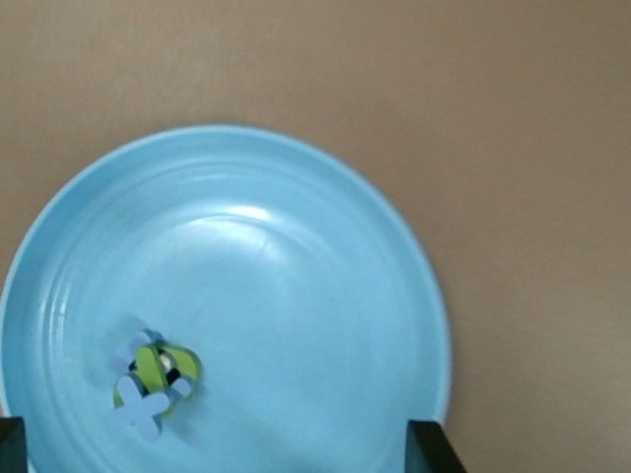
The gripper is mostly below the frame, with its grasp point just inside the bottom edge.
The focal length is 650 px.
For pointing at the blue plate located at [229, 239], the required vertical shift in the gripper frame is up.
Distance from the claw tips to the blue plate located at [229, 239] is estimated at 5.8 inches.
